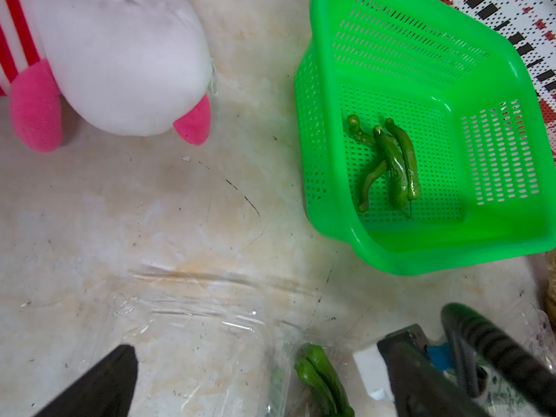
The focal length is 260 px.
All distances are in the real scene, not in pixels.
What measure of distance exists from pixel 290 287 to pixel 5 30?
0.881 ft

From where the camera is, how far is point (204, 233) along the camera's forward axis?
23.7 centimetres

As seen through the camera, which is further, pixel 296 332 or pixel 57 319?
pixel 296 332

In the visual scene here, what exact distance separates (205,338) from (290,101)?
249 mm

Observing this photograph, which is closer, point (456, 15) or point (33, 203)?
point (33, 203)

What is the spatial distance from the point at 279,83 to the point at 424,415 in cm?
29.8

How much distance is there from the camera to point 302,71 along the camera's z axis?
280 millimetres

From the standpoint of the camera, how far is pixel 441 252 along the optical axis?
24.0 cm

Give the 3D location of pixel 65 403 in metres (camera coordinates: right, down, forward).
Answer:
(-0.054, 0.046, 0.064)

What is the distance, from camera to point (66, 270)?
184mm

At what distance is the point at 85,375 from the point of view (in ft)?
0.241

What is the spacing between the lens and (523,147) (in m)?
0.398

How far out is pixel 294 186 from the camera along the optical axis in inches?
11.54

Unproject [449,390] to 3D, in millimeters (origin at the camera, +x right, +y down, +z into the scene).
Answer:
(45, 45, 73)

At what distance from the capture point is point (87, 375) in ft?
0.241

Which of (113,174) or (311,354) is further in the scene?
(311,354)

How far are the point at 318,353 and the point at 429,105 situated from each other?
0.393 m
